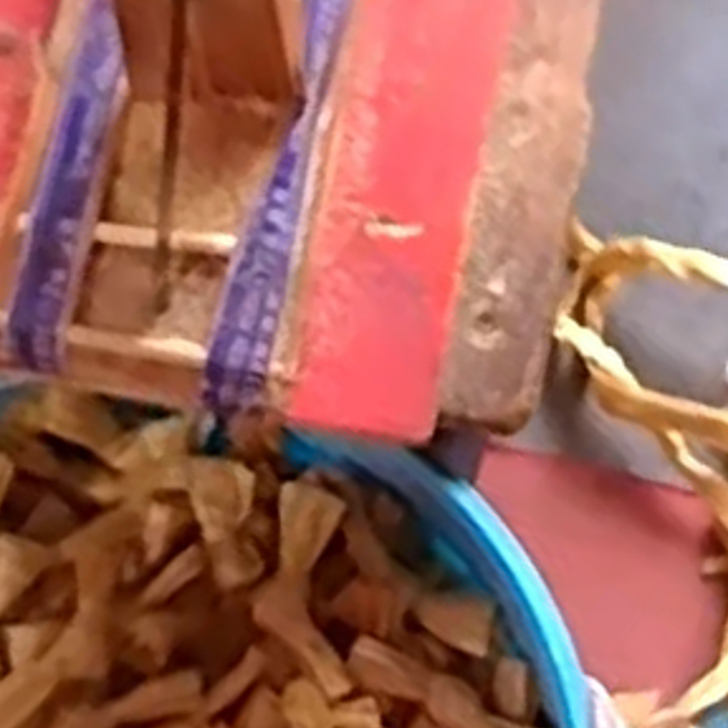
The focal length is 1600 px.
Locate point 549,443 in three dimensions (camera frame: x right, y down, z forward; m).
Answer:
(0.107, 0.046, 0.916)

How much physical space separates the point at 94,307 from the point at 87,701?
16.3 cm

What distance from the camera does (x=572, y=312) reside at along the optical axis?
921mm

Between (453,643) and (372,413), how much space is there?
14.2 centimetres

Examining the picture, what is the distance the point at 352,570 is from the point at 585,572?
1.198 feet

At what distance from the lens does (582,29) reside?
507 millimetres

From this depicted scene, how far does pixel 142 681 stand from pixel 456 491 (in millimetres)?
122

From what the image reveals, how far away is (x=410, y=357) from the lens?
0.470m

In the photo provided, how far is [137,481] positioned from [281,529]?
0.056m

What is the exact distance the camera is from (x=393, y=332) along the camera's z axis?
47.2 centimetres

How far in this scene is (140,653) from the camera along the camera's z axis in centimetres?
55.4

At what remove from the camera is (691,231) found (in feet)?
3.098

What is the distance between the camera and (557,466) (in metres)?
0.911

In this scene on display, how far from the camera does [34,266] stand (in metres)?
0.453

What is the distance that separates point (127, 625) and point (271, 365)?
0.484ft

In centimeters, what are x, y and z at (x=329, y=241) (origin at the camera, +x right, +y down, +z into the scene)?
(-1.0, -3.6, 47.7)

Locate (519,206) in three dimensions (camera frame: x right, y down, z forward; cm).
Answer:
(4.8, -4.9, 49.3)

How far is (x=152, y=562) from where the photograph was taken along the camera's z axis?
574 mm
